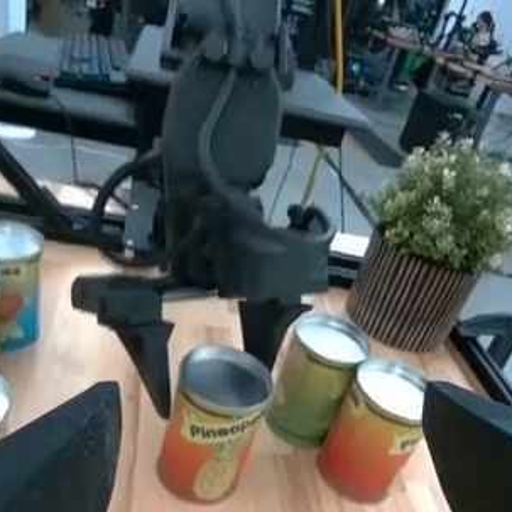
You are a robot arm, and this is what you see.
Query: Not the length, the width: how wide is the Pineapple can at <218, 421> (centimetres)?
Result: Just about 6.1 centimetres.
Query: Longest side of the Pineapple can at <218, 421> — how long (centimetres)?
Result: It's 11.6 centimetres long.
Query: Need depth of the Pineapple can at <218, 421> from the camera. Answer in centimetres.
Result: The depth is 35.9 centimetres.
